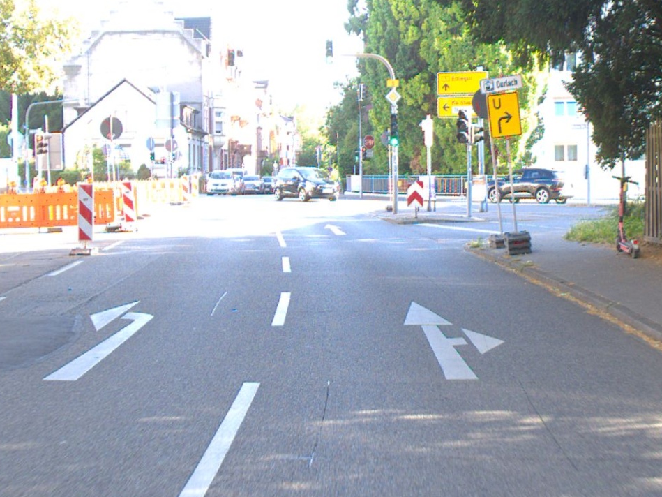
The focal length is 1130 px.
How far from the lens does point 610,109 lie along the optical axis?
1840cm

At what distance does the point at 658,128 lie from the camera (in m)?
17.7

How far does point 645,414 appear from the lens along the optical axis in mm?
6733

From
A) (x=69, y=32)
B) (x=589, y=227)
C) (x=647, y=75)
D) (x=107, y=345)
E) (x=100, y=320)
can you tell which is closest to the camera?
(x=107, y=345)

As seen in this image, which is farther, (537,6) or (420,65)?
(420,65)

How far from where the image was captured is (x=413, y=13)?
6520cm

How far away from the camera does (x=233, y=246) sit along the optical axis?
2009 cm

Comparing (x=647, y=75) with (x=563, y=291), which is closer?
(x=563, y=291)

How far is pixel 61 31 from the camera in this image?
1241 inches

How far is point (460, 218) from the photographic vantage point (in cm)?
2968

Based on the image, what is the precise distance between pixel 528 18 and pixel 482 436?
34.2 feet

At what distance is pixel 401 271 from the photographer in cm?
1535

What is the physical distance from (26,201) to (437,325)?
23575 mm

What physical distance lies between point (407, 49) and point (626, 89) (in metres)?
47.4

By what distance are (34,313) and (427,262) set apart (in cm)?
693

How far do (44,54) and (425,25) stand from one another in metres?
36.4

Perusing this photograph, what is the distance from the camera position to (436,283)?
13959 millimetres

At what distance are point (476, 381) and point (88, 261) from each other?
10.9 metres

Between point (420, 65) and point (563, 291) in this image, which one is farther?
point (420, 65)

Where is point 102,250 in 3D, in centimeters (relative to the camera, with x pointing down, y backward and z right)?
(1, -1996, -397)

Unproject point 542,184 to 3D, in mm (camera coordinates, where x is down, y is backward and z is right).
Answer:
(-2858, -52518, 9952)

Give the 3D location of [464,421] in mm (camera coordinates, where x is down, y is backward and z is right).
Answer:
(967, -6654, 787)

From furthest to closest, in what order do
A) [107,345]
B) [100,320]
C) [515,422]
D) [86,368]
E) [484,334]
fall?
[100,320], [484,334], [107,345], [86,368], [515,422]
